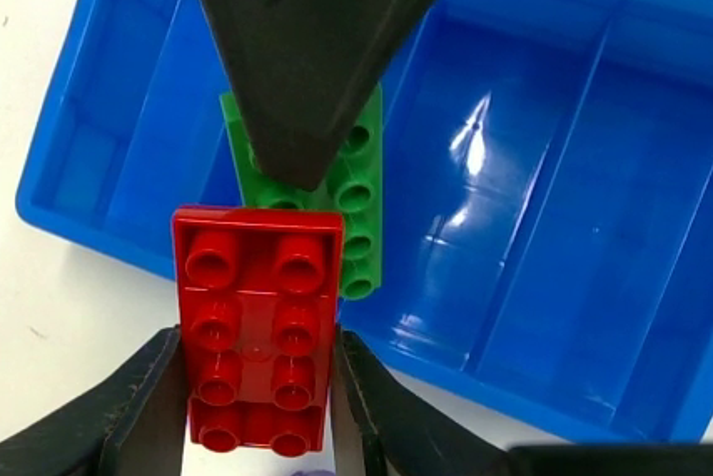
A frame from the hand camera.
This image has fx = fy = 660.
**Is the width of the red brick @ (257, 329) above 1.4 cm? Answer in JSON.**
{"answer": true}

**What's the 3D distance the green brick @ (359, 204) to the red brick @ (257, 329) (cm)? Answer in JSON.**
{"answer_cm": 3}

